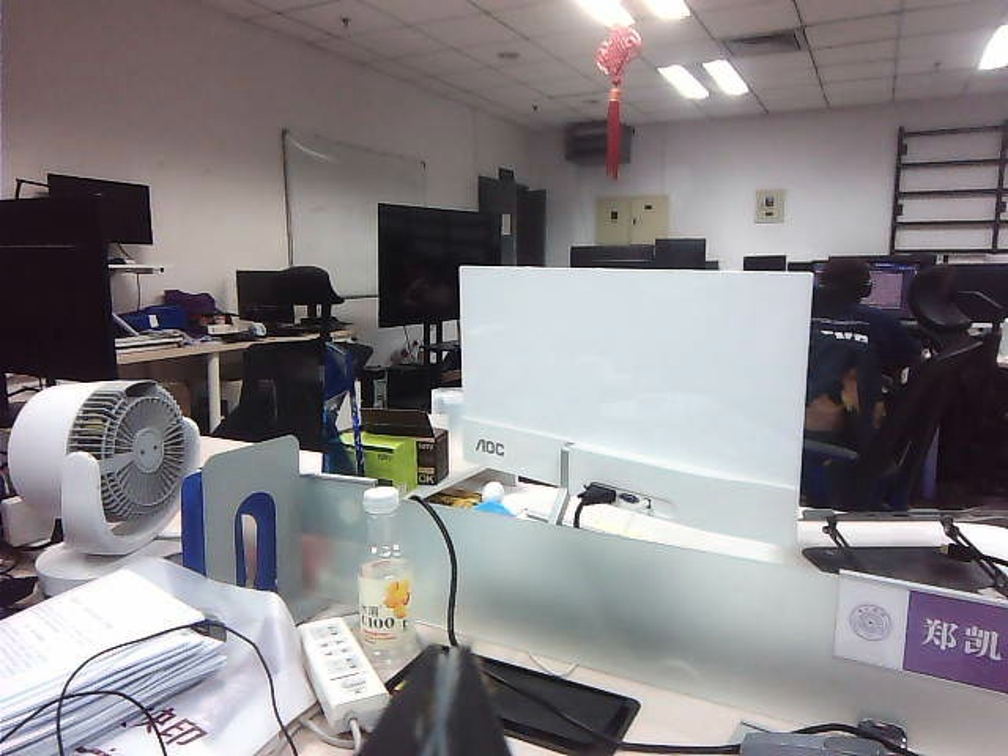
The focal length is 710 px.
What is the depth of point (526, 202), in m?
6.699
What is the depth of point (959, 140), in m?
5.919
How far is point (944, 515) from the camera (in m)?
1.030
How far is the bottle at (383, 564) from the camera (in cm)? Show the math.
Actual size ≈ 20.5 cm
Edge pixels: (378, 487), (390, 664)
Apparent size = √((390 - 378)² + (664 - 487)²) = 177 px
Distance = focal length × actual size / apparent size = 710 × 20.5 / 177 = 82.2 cm
